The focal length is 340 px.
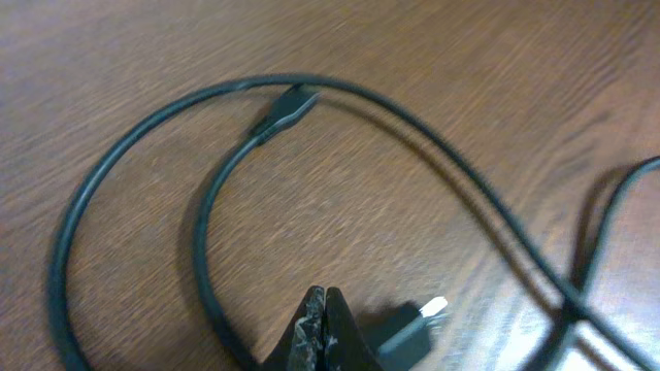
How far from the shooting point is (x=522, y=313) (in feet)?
0.436

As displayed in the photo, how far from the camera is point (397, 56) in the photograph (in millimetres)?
216

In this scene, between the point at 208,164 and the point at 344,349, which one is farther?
the point at 208,164

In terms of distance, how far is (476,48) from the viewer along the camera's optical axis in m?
0.229

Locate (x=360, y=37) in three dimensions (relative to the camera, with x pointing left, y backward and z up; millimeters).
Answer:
(-20, -223, 99)

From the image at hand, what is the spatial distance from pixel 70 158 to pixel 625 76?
1.109 feet

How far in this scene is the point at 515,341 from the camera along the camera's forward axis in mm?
127

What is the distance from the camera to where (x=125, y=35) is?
201 mm

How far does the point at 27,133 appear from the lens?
156 millimetres

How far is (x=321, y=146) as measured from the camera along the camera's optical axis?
0.169 meters

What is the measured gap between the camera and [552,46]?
9.47 inches

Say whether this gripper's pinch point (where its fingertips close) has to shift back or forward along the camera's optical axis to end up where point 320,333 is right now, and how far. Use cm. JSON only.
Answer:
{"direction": "back", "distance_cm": 2.8}

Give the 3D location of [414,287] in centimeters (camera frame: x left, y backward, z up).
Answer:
(-3.4, -13.5, -4.1)

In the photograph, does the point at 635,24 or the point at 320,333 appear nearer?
the point at 320,333

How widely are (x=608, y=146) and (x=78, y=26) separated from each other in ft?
1.055

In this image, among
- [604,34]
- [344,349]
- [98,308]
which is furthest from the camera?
[604,34]

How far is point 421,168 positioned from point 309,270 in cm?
7.6

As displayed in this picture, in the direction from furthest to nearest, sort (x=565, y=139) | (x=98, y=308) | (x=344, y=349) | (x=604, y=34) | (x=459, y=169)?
(x=604, y=34)
(x=565, y=139)
(x=459, y=169)
(x=98, y=308)
(x=344, y=349)

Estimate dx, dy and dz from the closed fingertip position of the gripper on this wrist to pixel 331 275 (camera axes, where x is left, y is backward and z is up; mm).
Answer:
(-1, -39, -2)

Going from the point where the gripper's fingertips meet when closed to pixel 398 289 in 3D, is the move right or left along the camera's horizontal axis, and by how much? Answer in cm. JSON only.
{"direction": "right", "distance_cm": 2.8}

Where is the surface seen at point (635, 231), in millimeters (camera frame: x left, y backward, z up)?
(-148, -160, -22)

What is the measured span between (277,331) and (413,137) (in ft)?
0.380

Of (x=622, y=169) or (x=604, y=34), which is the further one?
(x=604, y=34)

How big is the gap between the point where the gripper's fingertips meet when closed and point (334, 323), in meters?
0.026

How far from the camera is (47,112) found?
164 mm

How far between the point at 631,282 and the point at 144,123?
234mm

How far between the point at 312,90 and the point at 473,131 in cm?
9.2
